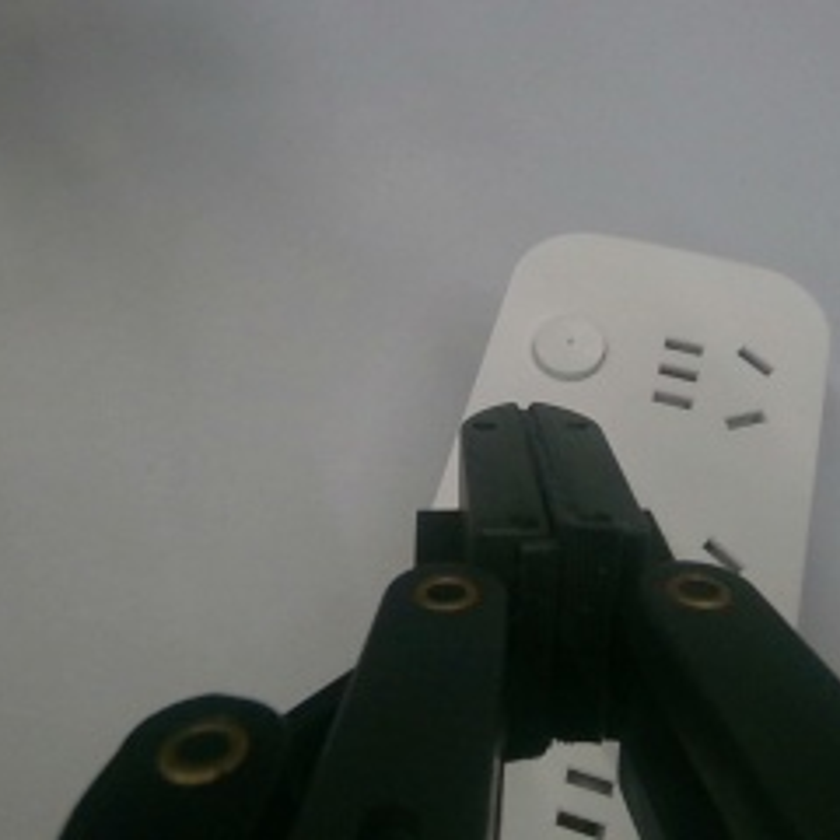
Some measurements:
Q1. Suppose the power strip moved straight down the image without any sideways drift. Would it end up in the right half of the frame?
A1. yes

Q2. Cropping away the half of the image with the power strip, which half would be kept, left or right?
A2. left

Q3. In a per-half count of items, which half's total, right or left, does the round button at pixel (568,341) not add to?
A3. left

